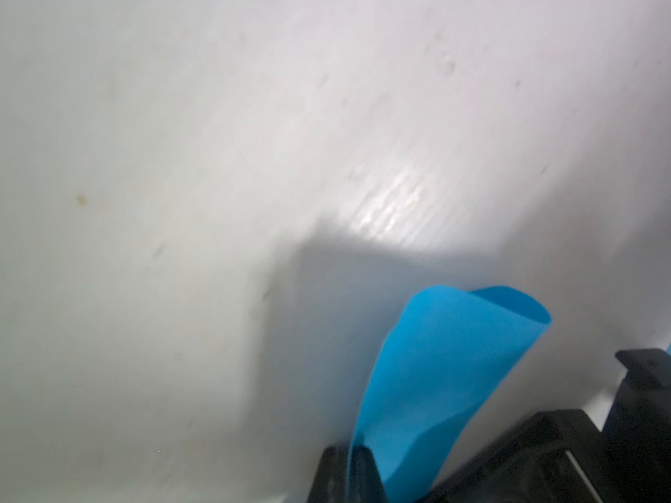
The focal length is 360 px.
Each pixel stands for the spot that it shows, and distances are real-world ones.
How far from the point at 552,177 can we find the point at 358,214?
52 mm

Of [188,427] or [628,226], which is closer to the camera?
[188,427]

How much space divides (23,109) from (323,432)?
78 mm

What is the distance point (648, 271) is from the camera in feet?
0.423

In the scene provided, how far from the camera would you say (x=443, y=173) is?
0.071 meters

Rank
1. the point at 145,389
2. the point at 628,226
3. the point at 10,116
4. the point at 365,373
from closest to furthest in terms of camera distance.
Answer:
the point at 10,116, the point at 145,389, the point at 365,373, the point at 628,226

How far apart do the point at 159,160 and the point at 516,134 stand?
0.222 ft

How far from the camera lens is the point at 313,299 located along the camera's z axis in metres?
0.071

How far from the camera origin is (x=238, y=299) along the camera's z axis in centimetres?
6.4

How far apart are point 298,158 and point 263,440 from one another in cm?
5.8

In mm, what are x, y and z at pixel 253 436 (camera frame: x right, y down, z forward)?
(-18, 37, 78)

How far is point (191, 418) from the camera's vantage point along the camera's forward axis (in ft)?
0.230

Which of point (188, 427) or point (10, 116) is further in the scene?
point (188, 427)

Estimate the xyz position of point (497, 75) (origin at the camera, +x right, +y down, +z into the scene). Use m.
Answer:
(0.031, -0.031, 0.068)

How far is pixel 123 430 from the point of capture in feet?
0.213

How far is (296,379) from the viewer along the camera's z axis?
77 millimetres

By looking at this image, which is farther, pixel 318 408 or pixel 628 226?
pixel 628 226

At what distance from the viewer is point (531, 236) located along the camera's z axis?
9.0 centimetres

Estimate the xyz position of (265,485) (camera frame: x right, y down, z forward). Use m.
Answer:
(-0.016, 0.052, 0.086)

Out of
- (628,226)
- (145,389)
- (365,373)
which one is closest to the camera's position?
(145,389)

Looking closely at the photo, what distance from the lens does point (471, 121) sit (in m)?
0.069

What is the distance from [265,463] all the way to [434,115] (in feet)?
0.256

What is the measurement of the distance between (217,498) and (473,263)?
7.7 centimetres
